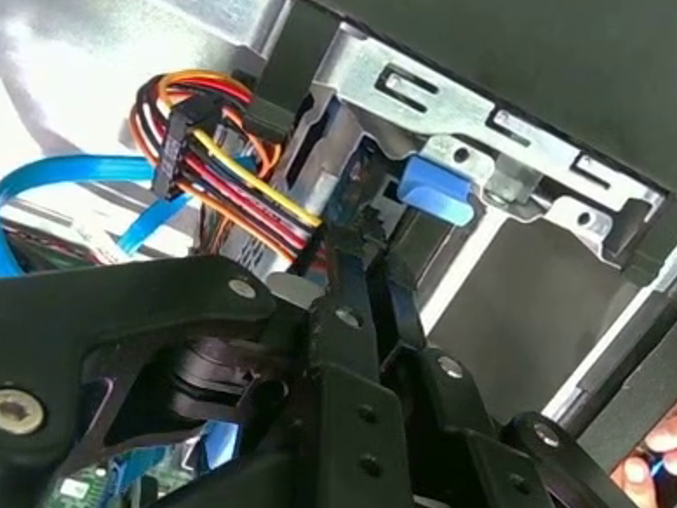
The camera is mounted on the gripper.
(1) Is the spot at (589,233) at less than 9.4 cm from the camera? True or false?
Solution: false
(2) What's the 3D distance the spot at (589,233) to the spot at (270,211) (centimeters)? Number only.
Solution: 7.6
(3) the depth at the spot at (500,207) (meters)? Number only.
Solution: 0.163
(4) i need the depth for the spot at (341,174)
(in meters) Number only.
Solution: 0.163
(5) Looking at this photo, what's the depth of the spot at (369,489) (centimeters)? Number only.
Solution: 7.6
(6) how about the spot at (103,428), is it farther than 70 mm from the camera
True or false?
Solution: true
